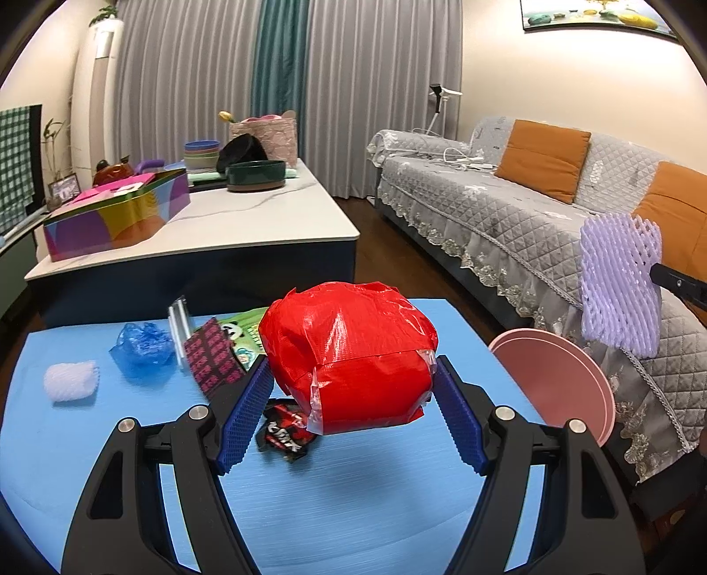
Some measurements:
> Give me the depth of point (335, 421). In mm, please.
95
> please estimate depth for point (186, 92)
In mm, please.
1336
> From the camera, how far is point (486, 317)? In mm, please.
880
